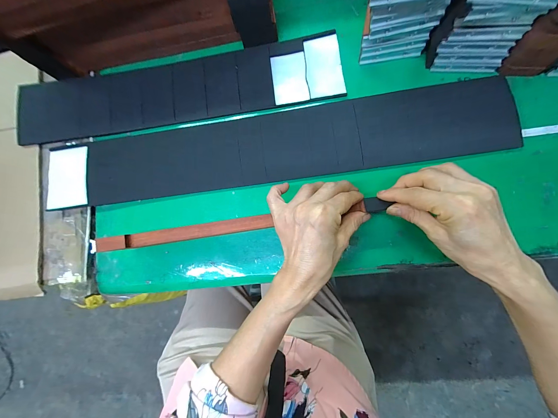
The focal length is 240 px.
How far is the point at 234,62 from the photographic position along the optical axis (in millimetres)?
357

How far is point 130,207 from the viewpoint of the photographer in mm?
349

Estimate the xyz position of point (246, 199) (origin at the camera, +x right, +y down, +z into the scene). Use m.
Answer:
(-0.044, -0.013, 0.334)

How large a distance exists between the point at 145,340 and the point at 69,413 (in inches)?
17.90

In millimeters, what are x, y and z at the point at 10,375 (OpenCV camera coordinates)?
(-1157, 720, 1056)

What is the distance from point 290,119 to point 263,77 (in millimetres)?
77

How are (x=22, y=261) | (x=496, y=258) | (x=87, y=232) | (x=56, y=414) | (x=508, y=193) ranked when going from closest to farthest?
1. (x=496, y=258)
2. (x=508, y=193)
3. (x=87, y=232)
4. (x=22, y=261)
5. (x=56, y=414)

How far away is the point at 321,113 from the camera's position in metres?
0.334

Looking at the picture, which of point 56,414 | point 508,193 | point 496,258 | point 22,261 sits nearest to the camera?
point 496,258

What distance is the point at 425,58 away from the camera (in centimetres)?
33.0

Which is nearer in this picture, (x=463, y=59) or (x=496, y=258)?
(x=496, y=258)

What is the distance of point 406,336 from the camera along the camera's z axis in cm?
91.7

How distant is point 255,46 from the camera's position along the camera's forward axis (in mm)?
356

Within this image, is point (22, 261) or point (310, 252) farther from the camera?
point (22, 261)

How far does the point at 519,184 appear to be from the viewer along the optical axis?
0.305 meters

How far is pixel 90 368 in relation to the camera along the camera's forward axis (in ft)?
3.323

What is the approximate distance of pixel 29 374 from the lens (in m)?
1.062

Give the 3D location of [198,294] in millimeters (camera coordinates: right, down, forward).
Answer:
(-160, 171, 487)

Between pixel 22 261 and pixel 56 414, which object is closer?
pixel 22 261

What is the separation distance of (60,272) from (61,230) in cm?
6.1

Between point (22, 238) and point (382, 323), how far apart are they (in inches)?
41.97

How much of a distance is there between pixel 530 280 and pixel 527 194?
169mm

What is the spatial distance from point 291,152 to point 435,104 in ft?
0.656
